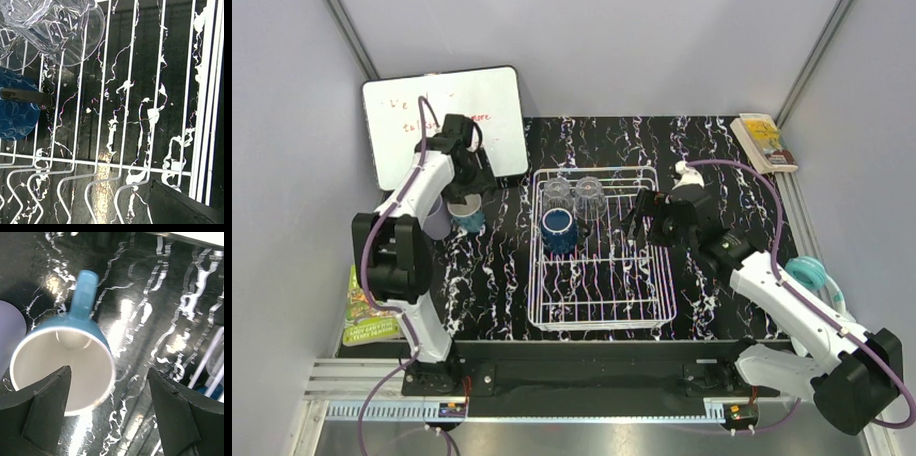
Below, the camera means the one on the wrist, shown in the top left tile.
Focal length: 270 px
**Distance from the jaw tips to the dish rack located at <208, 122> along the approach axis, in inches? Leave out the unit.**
4.7

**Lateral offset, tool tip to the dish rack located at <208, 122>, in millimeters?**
142 to the right

